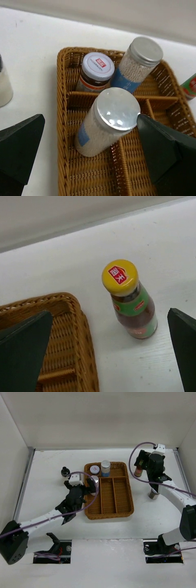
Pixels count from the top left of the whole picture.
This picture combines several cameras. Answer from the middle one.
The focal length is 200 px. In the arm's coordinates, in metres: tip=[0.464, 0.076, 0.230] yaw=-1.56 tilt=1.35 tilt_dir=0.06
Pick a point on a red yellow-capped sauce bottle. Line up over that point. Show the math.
Red yellow-capped sauce bottle: pixel (130, 302)
Where the gripper would land: (143, 356)
Gap right in the picture ≈ 0.008 m (as if seen from straight overhead; perspective puts the point's pixel left of the landing spot)
Gap up in the picture ≈ 0.029 m
Picture right, in the arm's axes = (cos(yaw), sin(yaw)) = (cos(-1.56), sin(-1.56)) = (0.011, -1.000)
Picture up, in the arm's axes = (-sin(yaw), cos(yaw)) = (1.000, 0.011)
Move = gap right × picture right + gap up × picture up = 0.008 × (0.011, -1.000) + 0.029 × (1.000, 0.011) = (0.029, -0.008) m
Target = tip + move = (0.464, 0.076) + (0.029, -0.008) = (0.493, 0.068) m
Length of the move = √(0.029² + (-0.008)²) = 0.030 m
Lined up before the move (within 0.02 m)? 0.030 ≥ 0.02, so no
